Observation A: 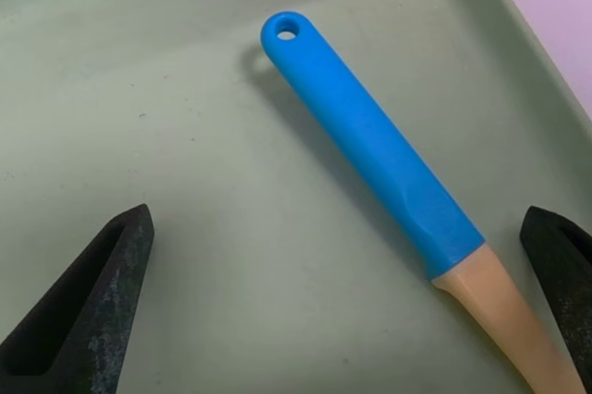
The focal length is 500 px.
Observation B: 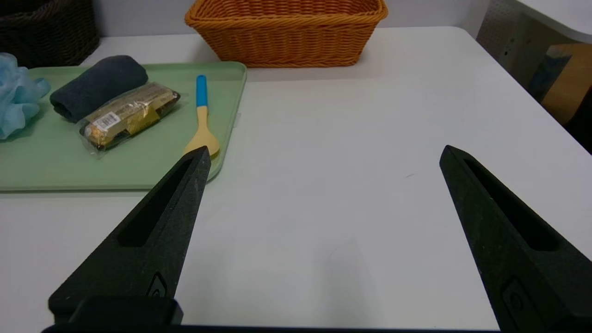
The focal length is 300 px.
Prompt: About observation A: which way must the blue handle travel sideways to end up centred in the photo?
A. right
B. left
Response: B.

